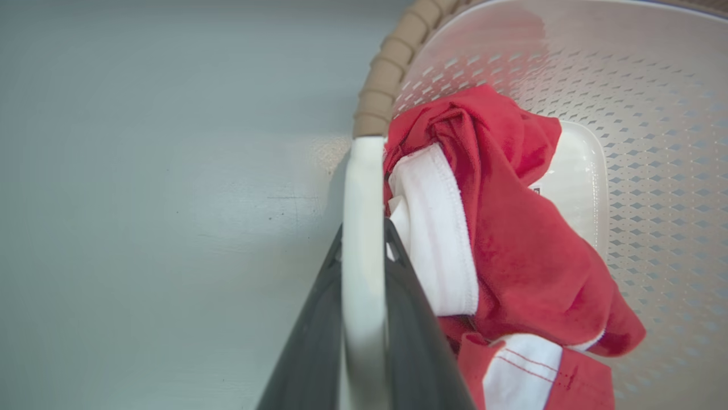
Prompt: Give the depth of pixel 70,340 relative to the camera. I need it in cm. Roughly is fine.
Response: 18 cm

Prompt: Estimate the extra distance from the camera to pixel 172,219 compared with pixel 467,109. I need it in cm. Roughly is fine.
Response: 6 cm

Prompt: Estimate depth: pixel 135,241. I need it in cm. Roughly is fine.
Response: 18 cm

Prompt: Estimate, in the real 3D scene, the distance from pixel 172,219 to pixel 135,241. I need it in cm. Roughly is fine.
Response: 3 cm

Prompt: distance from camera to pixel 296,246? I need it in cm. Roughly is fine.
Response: 20 cm

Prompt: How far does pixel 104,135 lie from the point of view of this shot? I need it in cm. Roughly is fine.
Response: 18 cm

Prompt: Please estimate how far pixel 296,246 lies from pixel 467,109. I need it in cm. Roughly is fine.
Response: 14 cm

